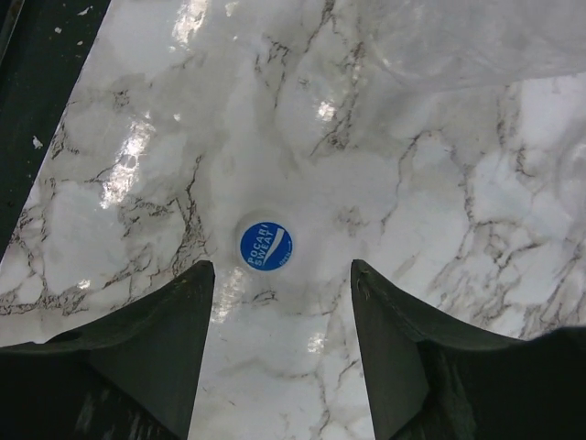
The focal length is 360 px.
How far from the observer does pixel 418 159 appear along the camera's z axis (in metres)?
0.18

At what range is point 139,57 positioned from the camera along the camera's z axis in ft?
0.51

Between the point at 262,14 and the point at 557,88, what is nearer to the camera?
the point at 262,14

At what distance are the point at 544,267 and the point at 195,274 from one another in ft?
0.65

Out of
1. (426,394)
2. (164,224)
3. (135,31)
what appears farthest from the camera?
(164,224)

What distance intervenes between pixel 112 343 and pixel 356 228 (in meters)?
0.14

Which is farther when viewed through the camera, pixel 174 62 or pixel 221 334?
pixel 221 334

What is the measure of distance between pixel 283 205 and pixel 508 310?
0.15 meters

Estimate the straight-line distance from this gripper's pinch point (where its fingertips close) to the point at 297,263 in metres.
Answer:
0.04

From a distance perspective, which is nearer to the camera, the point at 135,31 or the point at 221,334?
the point at 135,31

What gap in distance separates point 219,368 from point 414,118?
0.555ft

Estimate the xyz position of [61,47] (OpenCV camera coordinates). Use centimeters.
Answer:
(-10.0, -7.5, 15.3)

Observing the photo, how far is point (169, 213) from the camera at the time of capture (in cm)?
17.5

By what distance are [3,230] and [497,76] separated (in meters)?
0.25

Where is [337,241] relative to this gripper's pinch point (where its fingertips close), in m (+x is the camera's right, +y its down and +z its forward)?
(0.028, -0.009, 0.039)

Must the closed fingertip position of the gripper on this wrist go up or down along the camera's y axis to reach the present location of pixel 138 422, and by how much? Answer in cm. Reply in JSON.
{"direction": "down", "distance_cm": 2.4}

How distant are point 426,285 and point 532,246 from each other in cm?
6.5

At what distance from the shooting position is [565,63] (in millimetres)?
175

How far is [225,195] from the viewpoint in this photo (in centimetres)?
17.5

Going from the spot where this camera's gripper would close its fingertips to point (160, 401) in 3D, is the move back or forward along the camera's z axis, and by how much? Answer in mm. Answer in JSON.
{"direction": "back", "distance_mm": 59}

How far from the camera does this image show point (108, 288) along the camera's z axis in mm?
182

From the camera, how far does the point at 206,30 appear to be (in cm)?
15.4

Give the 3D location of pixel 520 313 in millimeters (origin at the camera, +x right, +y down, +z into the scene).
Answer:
(136, 55, 214)

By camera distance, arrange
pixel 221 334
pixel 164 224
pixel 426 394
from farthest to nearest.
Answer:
1. pixel 221 334
2. pixel 164 224
3. pixel 426 394

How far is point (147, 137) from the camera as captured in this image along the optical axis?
0.539 ft

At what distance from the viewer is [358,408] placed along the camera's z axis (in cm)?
22.1

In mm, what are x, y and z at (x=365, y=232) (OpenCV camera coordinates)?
(37, 5, 189)
